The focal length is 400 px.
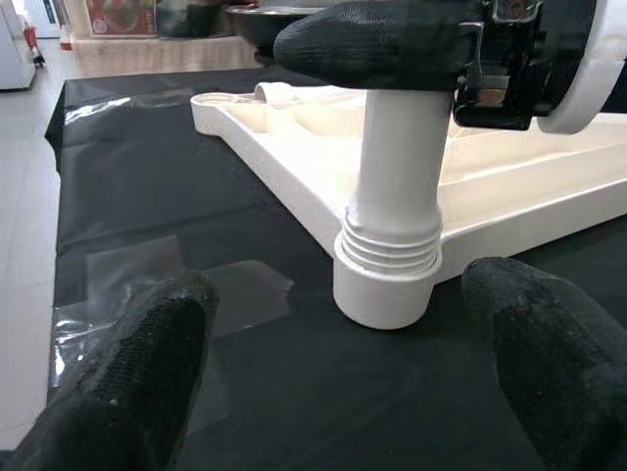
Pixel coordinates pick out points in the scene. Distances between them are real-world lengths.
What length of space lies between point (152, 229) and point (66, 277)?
0.068 metres

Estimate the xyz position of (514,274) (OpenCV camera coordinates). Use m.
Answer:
(0.042, 0.008, 0.084)

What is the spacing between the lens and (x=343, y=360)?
0.671 feet

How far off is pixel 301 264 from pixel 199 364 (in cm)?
18.2

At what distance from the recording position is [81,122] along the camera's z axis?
0.457 meters

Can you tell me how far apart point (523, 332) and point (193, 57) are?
2.687 ft

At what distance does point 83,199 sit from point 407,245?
0.888 ft

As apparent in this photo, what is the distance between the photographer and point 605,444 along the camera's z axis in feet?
0.195

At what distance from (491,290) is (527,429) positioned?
0.027 meters

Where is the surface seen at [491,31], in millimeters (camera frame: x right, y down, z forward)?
(49, -57, 113)

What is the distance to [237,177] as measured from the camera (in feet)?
1.205

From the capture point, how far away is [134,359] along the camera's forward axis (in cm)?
6.4

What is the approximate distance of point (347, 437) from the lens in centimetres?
17.3

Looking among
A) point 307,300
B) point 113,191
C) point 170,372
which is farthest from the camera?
point 113,191

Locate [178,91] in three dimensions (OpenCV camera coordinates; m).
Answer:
(-0.212, -0.219, 0.616)

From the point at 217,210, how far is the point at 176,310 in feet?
0.818

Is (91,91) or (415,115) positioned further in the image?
(91,91)

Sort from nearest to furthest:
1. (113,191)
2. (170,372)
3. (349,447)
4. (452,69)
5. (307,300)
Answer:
1. (170,372)
2. (452,69)
3. (349,447)
4. (307,300)
5. (113,191)

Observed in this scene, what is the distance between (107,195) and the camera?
12.85 inches

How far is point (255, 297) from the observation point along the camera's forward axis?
23.8cm

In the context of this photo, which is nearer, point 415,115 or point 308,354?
point 415,115

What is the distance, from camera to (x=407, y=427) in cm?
17.7

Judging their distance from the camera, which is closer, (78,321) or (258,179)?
(78,321)
